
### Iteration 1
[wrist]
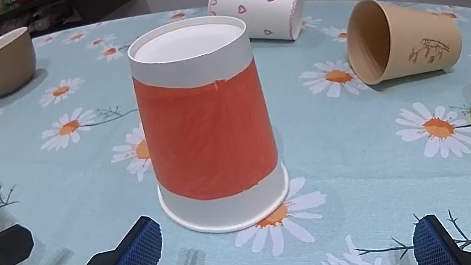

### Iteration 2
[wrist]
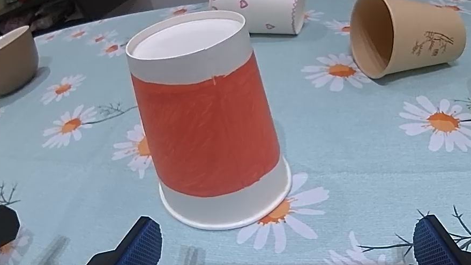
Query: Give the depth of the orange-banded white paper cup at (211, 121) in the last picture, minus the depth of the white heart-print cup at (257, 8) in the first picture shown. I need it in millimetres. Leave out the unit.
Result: -191
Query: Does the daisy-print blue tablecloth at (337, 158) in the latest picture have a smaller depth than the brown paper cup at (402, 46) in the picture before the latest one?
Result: Yes.
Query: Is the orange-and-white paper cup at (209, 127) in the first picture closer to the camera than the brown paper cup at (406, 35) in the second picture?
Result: Yes.
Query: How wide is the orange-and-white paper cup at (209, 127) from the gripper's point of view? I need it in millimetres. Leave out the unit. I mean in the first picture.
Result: 58
